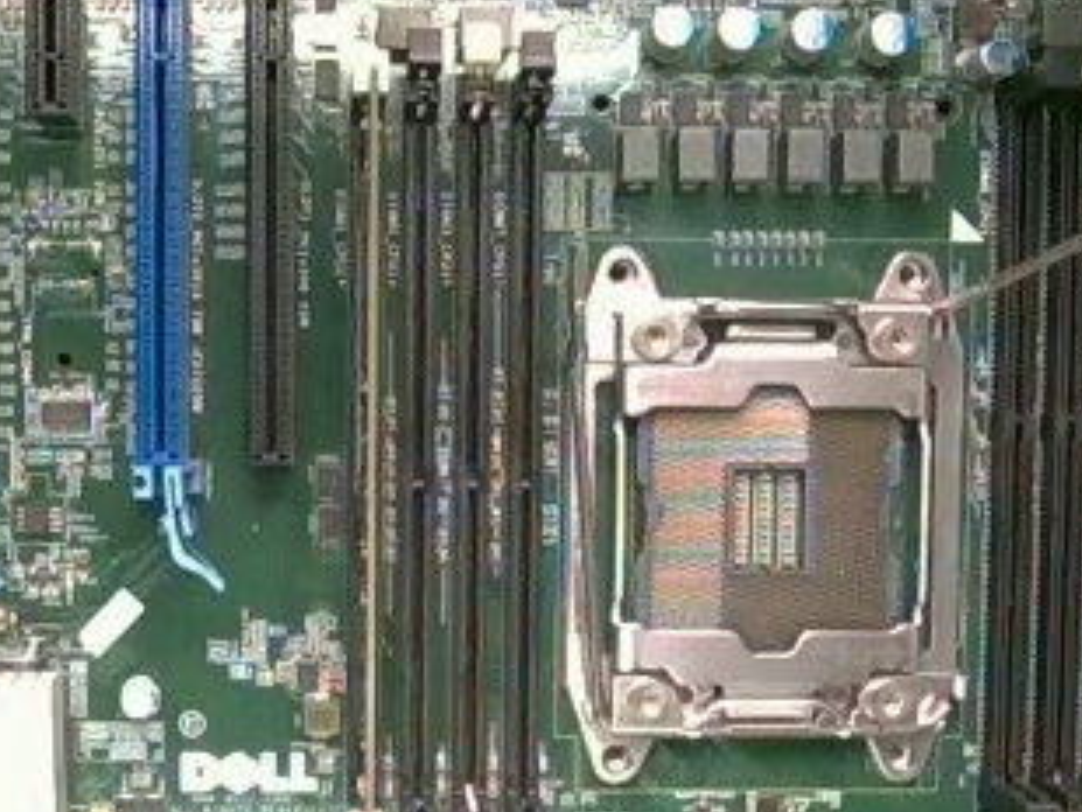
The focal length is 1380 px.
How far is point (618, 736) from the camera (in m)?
0.268
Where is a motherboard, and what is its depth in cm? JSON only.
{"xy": [281, 652], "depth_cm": 26.9}
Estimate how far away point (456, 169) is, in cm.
26.2
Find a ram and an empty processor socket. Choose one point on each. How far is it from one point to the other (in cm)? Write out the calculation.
Ram: at (369, 474), depth ≈ 26.6 cm
Empty processor socket: at (768, 516), depth ≈ 26.6 cm
Offset across the image ≈ 7.7 cm
Depth offset = 26.6 - 26.6 = 0.0 cm
Total distance = √(offset across the image² + depth offset²) = √(7.7² + 0.0²) = 7.7 cm
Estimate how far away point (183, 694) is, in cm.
27.0
